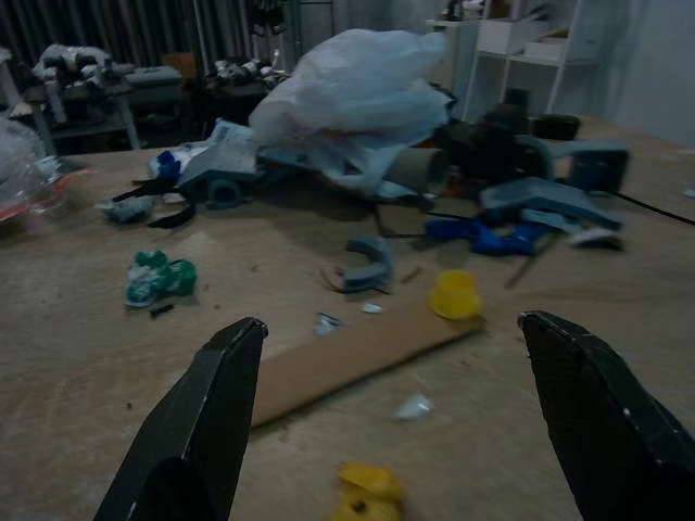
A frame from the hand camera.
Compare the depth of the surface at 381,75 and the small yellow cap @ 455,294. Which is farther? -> the surface at 381,75
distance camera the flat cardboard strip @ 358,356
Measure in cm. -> around 24.3 centimeters
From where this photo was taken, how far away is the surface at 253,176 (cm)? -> around 42.7 centimeters
